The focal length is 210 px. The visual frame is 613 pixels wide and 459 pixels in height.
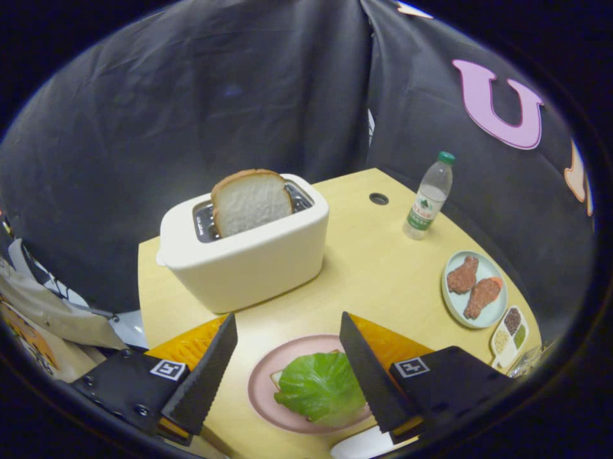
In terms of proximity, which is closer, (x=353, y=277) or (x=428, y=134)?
(x=353, y=277)

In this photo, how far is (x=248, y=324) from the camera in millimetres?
283

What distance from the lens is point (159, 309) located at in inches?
10.89

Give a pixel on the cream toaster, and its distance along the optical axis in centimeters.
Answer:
(246, 255), 21.0 centimeters

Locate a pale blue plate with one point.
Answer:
[474, 288]

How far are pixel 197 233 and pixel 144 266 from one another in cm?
27.5

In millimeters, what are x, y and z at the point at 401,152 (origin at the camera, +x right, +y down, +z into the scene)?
(328, -304, 624)

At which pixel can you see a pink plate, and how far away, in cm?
(262, 382), 19.7 cm

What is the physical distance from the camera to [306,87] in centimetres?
47.7

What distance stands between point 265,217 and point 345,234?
239mm

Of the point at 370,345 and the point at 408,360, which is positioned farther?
the point at 370,345

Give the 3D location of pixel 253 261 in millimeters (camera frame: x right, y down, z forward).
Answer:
(-59, 40, 223)

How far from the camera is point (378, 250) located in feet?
1.341

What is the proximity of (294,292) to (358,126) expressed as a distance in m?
0.656

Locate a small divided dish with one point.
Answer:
[510,336]

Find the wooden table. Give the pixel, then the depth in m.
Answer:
(371, 268), 0.375 m

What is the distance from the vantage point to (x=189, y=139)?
1.439 feet

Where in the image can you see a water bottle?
(428, 197)

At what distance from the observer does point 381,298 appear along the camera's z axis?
32.7 centimetres

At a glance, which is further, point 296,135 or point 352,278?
point 296,135

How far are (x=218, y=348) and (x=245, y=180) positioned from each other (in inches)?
7.29

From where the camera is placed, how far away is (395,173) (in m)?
0.682

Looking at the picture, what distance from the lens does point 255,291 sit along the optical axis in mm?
274
